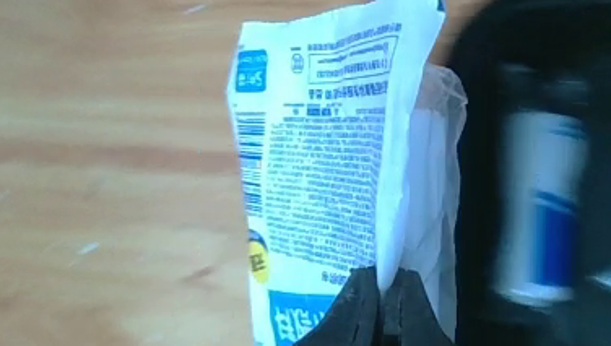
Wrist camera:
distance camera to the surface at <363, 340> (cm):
10.1
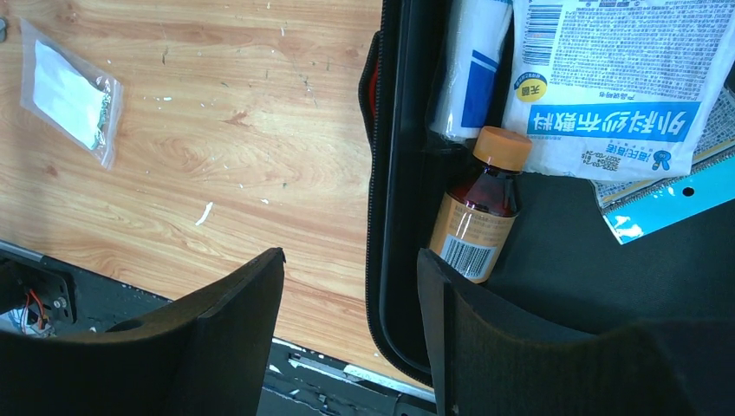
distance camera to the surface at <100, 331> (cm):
45.6
